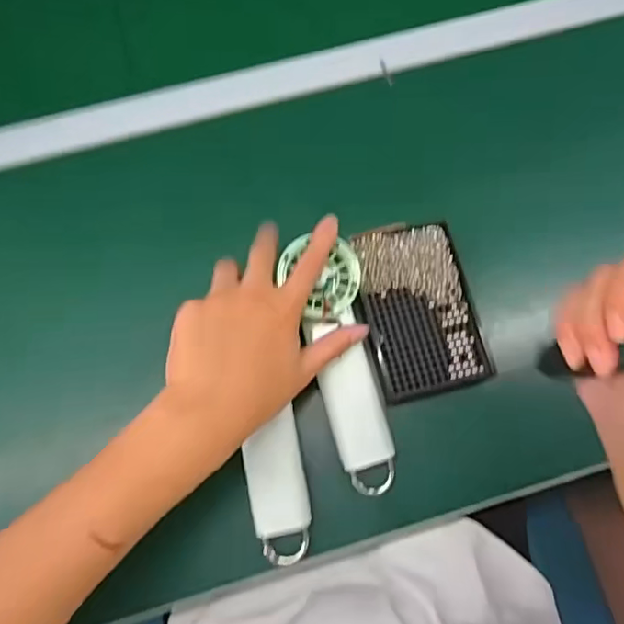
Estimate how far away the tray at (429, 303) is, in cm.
45.1
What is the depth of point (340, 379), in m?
0.40
